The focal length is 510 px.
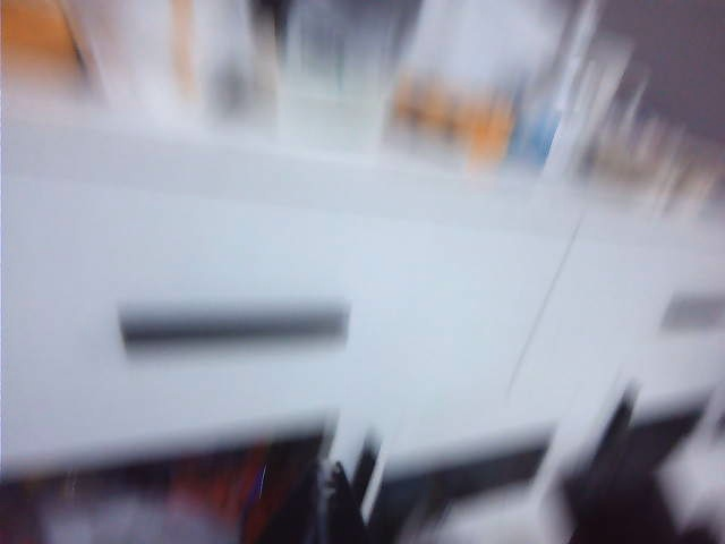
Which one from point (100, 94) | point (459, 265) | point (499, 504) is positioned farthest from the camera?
point (499, 504)

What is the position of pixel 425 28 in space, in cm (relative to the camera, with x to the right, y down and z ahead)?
(5.8, -26.6, 56.2)

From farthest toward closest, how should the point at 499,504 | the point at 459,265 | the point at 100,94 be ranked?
the point at 499,504
the point at 459,265
the point at 100,94

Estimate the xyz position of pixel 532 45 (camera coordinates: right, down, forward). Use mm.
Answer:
(190, -269, 610)

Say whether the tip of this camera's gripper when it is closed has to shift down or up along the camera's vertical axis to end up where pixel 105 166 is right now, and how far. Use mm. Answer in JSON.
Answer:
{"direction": "up", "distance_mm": 93}

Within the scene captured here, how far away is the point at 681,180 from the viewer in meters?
0.555

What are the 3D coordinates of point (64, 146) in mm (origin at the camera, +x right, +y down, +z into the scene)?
(-150, -62, 251)

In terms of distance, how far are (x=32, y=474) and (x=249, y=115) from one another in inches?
10.39

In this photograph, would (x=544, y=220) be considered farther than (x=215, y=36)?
Yes

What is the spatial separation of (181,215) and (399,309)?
0.608 ft

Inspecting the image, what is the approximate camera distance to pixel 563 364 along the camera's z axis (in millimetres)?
569

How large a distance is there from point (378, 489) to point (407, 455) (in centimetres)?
4.5

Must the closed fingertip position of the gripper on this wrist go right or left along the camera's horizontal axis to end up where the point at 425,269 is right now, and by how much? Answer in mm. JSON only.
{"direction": "right", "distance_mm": 51}

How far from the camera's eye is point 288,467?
434 mm

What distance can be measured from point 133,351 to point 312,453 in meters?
0.189

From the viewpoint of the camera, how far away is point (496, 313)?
1.545 feet

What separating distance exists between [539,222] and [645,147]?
18.0cm

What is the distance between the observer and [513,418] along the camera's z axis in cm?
57.2

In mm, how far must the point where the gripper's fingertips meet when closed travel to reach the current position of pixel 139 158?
229

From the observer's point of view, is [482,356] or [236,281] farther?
[482,356]

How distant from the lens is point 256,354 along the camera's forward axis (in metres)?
0.363

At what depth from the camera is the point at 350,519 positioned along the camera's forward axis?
0.260 feet

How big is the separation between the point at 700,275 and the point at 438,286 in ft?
1.306

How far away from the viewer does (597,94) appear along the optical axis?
552mm

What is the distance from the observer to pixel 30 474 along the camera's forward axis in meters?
0.324

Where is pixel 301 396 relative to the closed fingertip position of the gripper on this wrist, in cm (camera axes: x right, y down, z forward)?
(-4.6, 5.8, 30.9)

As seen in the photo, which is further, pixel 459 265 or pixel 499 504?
pixel 499 504
